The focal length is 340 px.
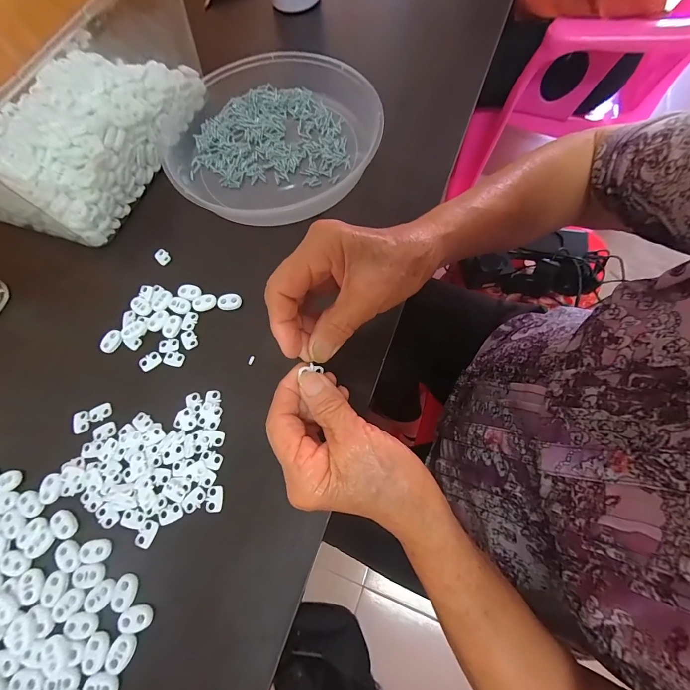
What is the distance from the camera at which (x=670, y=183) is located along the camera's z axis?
0.21m

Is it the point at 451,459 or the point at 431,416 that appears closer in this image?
the point at 451,459

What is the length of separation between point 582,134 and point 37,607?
1.785 ft

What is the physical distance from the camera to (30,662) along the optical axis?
22.8cm

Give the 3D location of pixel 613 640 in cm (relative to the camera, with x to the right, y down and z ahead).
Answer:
(15.8, 17.4, 19.9)

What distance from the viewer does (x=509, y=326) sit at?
44.9 cm

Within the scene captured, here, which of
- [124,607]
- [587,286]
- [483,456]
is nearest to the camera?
[124,607]

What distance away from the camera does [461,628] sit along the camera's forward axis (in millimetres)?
205

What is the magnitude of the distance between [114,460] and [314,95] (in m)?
0.46

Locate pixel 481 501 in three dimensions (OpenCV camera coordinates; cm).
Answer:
(12.4, 14.1, 30.6)

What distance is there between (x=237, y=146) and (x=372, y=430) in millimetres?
378

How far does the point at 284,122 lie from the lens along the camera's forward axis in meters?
0.41

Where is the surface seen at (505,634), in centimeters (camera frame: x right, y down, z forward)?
(9.7, 17.5, 20.4)

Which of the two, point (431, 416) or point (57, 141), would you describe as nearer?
point (57, 141)

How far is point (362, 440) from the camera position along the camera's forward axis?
0.620 feet

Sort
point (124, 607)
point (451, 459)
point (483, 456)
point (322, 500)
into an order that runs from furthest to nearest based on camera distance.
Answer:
point (451, 459), point (483, 456), point (124, 607), point (322, 500)

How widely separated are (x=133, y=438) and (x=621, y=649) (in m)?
0.36

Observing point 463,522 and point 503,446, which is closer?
point 503,446

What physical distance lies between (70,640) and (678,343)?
0.43m

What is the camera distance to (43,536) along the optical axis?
0.26 metres

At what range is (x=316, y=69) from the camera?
40.2cm

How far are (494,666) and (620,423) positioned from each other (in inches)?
6.63

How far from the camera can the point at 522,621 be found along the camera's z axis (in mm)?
214
